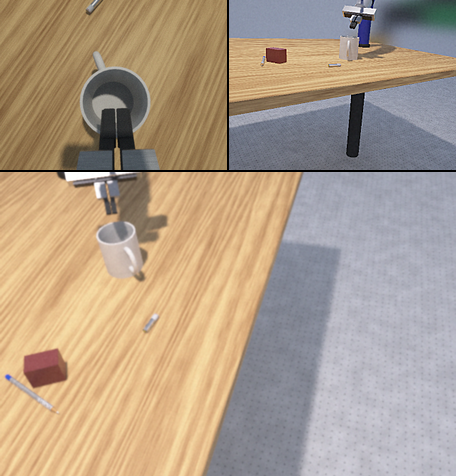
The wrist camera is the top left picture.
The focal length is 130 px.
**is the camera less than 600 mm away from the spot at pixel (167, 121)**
Yep

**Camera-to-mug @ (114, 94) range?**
231 mm

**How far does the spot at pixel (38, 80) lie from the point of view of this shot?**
234 mm

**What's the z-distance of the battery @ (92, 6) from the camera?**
248 mm

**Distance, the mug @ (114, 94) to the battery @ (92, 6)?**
173 mm

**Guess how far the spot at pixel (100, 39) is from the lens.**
249 mm

